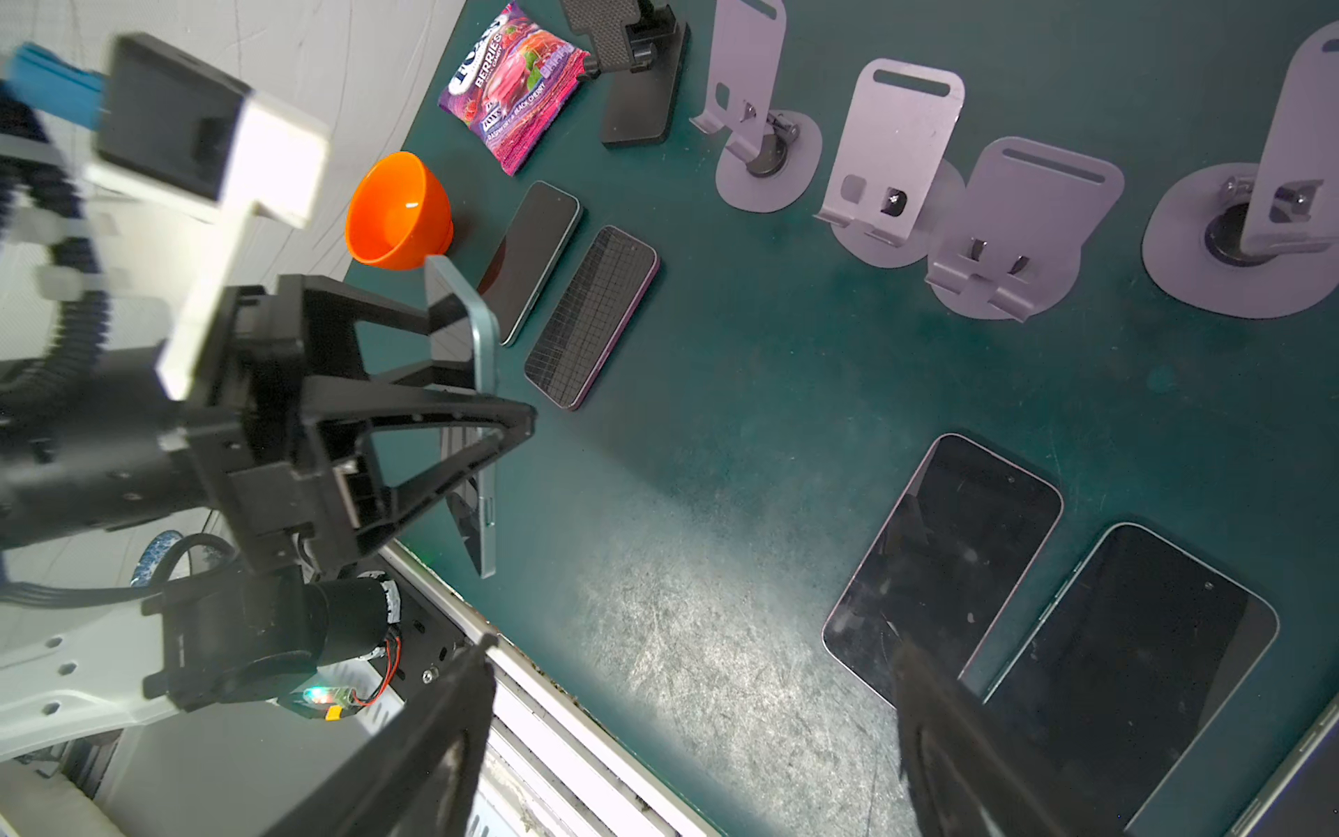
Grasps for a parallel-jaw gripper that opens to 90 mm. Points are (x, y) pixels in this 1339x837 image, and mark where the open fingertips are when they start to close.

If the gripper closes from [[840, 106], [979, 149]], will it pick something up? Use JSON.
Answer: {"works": true}

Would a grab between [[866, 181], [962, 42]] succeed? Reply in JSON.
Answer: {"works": false, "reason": "slips"}

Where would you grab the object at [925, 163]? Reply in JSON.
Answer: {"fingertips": [[833, 129], [961, 169]]}

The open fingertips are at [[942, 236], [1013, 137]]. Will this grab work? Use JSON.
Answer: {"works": true}

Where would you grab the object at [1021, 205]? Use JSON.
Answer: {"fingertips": [[956, 162], [1140, 227]]}

